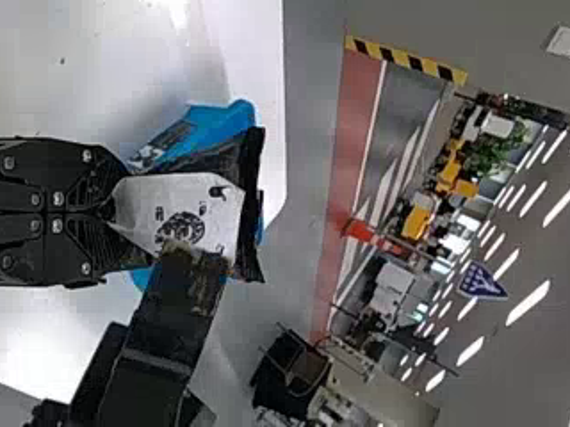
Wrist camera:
how far away is the point at 138,56 from the camera in this shot
Measure in centimeters. Format: JSON
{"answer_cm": 39}
Could you estimate how far the point at 390,20 is from the camera? Measure in centimeters. Format: JSON
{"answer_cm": 236}
900 centimeters: is the point at 303,362 farther than that from the camera? Format: JSON
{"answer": false}
How far away from the viewer does the point at 317,230 sit? Measure in centimeters. Format: JSON
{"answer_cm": 429}
Camera distance of the point at 271,283? Measure in centimeters. Format: JSON
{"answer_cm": 377}
What's the depth of the point at 296,75 in this frame? Measure in centimeters. Format: JSON
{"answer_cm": 231}
